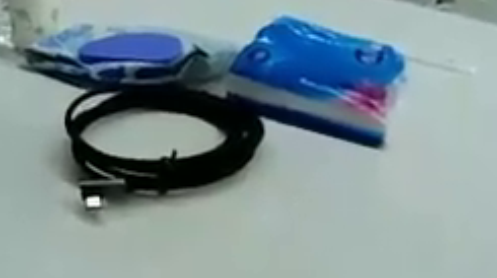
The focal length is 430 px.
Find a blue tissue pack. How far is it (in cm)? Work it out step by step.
Pixel: (313, 78)
Edge pixels: (238, 55), (392, 100)
Apparent span = √((392 − 238)² + (100 − 55)²) = 160 px
True span ≈ 12.4 cm
Distance = focal length × true span / apparent span = 430 × 12.4 / 160 = 33.3 cm
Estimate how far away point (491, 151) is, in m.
0.298
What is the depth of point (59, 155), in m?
0.264
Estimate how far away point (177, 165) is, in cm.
23.7
